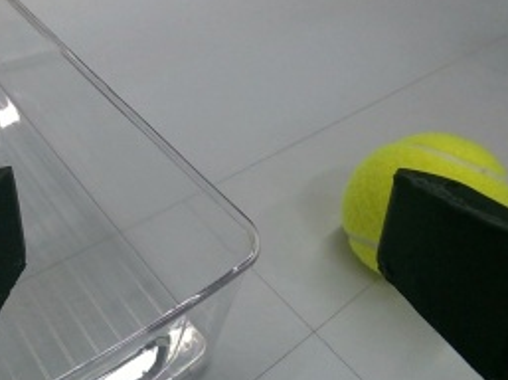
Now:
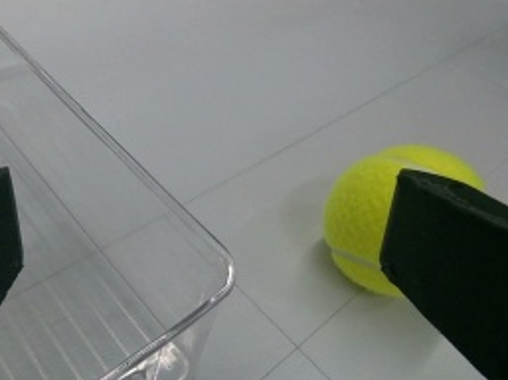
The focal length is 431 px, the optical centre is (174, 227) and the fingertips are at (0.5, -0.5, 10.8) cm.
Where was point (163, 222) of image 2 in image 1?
[187, 204]
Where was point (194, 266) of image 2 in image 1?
[217, 243]
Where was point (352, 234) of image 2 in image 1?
[372, 219]
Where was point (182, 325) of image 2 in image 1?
[201, 294]
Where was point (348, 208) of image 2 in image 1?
[368, 194]
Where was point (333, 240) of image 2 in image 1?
[351, 226]
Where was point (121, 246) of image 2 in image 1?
[143, 228]
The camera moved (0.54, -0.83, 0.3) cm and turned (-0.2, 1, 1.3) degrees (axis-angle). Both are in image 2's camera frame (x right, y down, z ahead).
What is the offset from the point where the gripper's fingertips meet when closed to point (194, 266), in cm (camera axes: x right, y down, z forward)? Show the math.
Match in image 1: (217, 243)
Lens distortion: small
Corrected for the turn = (217, 243) rotated by (0.2, -1, -1.3) degrees = (210, 241)
Disparity in y = 241 - 266 = -25 px
Pixels from centre = 241 - 227 = 14 px
Depth = (focal length × move down - pixels from centre × move ahead) / disparity = (431 × (-0.83) - 14 × 0.3) / (-25) = (-357.73 - 4.2) / (-25) = -361.93 / (-25) = 14.5 cm
Right of the camera = (x - centre x) × depth / focal length = (194 - 174) × 14.5 / 431 = 0.7 cm
Down from the camera = (y - centre y) × depth / focal length = (266 - 227) × 14.5 / 431 = 1.3 cm
Offset = (right, down, depth) - fingertips = (0.7, 1.3, 14.5) - (0.5, -0.5, 10.8) = (0.2, 1.8, 3.7) cm
Is that point where the fingertips would close? no
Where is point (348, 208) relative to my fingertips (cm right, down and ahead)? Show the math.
Match in image 1: (368, 194)
Lens distortion: small
Corrected for the turn = (368, 194) rotated by (0.2, -1, -1.3) degrees = (358, 188)
Disparity in y = 188 - 208 = -20 px
Pixels from centre = 188 - 227 = -39 px
Depth = (focal length × move down - pixels from centre × move ahead) / disparity = (431 × (-0.83) - (-39) × 0.3) / (-20) = (-357.73 - (-11.7)) / (-20) = -346.03 / (-20) = 17.3 cm
Right of the camera = (x - centre x) × depth / focal length = (348 - 174) × 17.3 / 431 = 7.0 cm
Down from the camera = (y - centre y) × depth / focal length = (208 - 227) × 17.3 / 431 = -0.8 cm
Offset = (right, down, depth) - fingertips = (7.0, -0.8, 17.3) - (0.5, -0.5, 10.8) = (6.5, -0.3, 6.5) cm
Is that point where the fingertips would close? no
